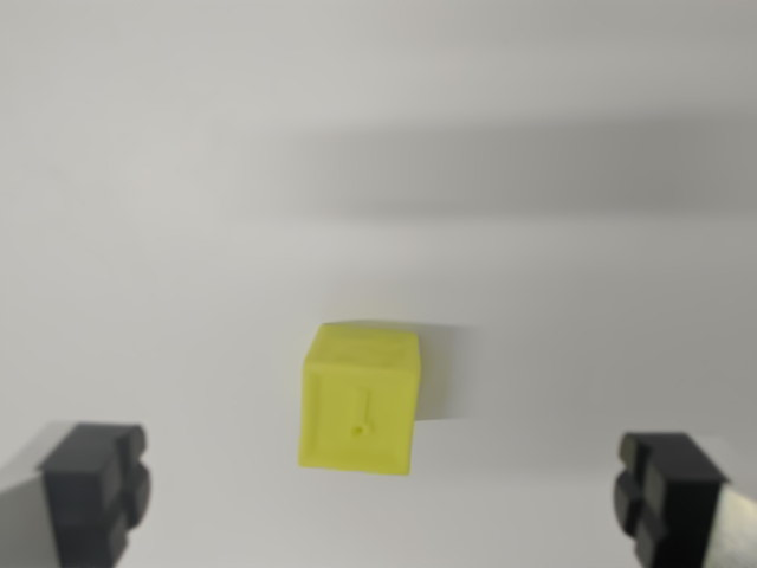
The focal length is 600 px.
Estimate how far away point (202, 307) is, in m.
0.32
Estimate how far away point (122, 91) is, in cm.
29.3
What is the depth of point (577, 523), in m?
0.35
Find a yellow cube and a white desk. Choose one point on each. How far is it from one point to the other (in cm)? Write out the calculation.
Yellow cube: pixel (358, 400), depth: about 27.9 cm
White desk: pixel (178, 178), depth: about 30.4 cm
Offset across the image: about 14.2 cm
Depth offset = 30.4 - 27.9 = 2.5 cm
Distance = sqrt(offset across the image^2 + depth offset^2) = sqrt(14.2^2 + 2.5^2) = 14.4 cm
